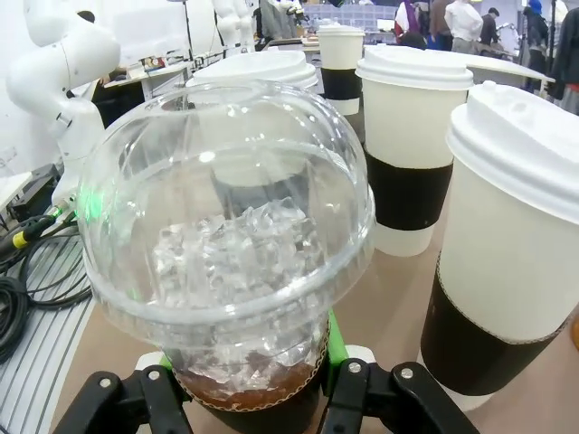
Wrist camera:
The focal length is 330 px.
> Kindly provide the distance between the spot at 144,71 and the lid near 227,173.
Somewhere around 223.9cm.
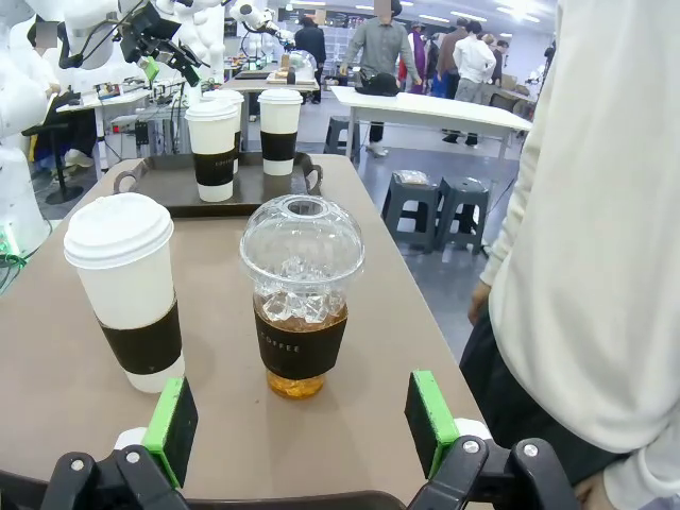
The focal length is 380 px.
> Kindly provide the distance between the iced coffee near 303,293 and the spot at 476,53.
Somewhere around 467.8cm.
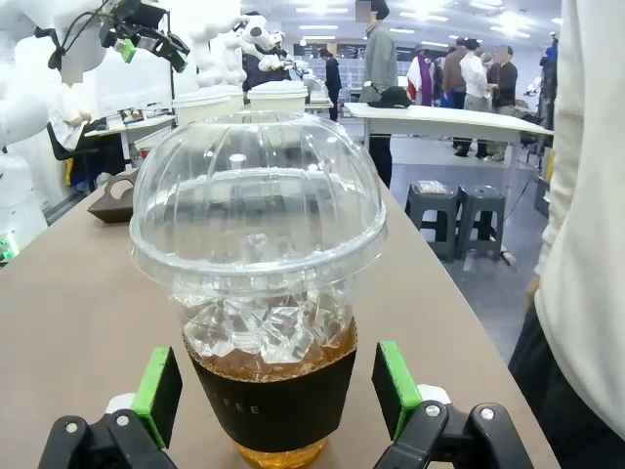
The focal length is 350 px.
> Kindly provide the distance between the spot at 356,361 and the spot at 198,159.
Somewhere around 19.9cm.
